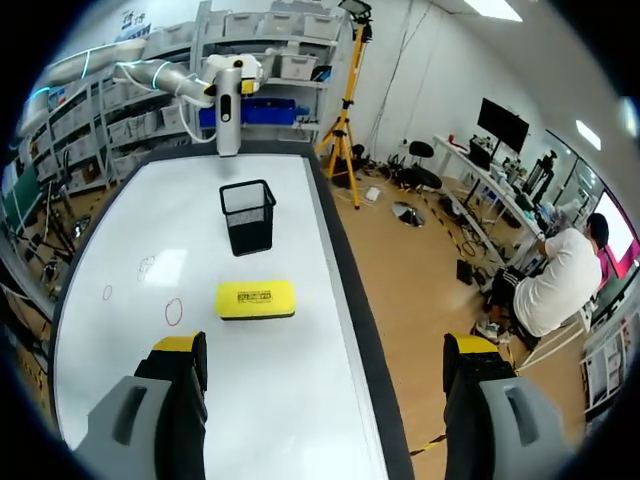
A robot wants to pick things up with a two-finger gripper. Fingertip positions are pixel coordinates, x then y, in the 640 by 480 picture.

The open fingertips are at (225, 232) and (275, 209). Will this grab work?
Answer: Yes

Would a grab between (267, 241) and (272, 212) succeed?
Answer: No

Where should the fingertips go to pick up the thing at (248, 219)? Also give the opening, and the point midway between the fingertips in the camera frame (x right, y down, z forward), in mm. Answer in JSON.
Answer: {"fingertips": [[219, 218], [275, 207]], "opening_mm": 90, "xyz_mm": [-119, -49, 308]}

